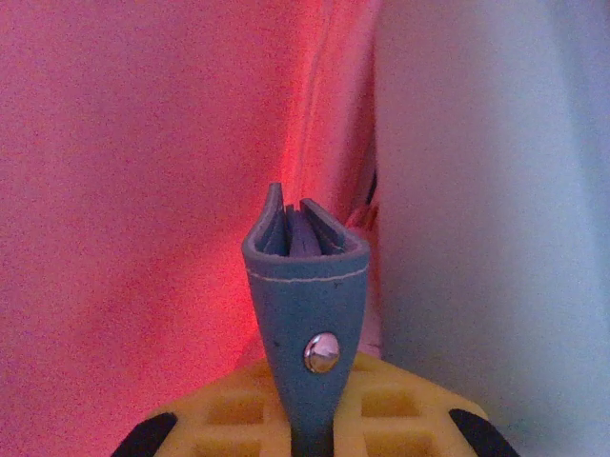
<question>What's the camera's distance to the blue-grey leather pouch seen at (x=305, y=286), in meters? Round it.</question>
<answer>0.05 meters.</answer>
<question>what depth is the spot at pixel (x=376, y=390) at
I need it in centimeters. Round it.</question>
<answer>It's roughly 7 centimeters from the lens.</answer>
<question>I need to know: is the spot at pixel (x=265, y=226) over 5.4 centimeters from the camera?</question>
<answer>Yep.</answer>
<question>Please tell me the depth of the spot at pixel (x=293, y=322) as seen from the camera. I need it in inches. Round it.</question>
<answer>I'd say 2 inches.</answer>
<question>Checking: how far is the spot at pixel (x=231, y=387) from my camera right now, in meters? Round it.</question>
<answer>I'd say 0.07 meters.</answer>
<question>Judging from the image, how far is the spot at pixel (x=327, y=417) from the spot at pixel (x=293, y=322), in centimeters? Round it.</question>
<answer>roughly 2 centimeters</answer>
